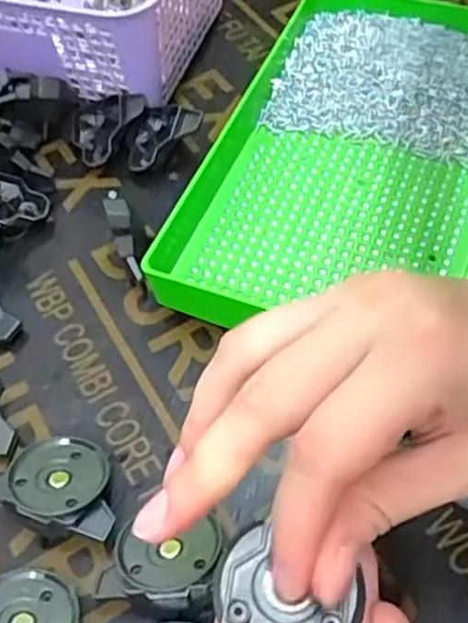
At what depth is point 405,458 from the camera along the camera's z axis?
195 mm

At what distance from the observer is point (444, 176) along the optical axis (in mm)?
390

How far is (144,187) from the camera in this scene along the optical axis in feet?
1.403

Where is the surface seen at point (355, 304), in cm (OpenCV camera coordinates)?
(3.4, -0.2, 19.9)

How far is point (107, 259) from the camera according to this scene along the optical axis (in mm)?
395

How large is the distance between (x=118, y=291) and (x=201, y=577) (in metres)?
0.163

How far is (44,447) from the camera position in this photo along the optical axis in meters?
0.321

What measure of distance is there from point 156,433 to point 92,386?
42 mm

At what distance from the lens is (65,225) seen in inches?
16.32

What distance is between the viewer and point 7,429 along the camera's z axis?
1.109 ft

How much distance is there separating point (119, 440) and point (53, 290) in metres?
0.098

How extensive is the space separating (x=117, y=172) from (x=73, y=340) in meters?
0.118

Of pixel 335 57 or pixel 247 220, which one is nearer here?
pixel 247 220

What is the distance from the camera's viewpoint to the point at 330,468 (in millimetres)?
179

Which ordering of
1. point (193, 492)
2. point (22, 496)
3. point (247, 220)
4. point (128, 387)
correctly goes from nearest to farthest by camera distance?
point (193, 492), point (22, 496), point (128, 387), point (247, 220)

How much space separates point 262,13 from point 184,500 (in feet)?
1.339

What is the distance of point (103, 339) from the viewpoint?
1.206ft

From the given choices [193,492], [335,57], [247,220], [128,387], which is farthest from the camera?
[335,57]

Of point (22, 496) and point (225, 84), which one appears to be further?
point (225, 84)

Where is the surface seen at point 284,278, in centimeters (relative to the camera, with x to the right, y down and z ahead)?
(2.6, -1.7, 36.4)

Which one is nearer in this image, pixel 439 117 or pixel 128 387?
pixel 128 387

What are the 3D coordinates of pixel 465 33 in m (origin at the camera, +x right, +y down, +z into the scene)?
(0.141, -0.170, 0.433)

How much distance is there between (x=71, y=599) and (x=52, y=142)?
0.276 metres
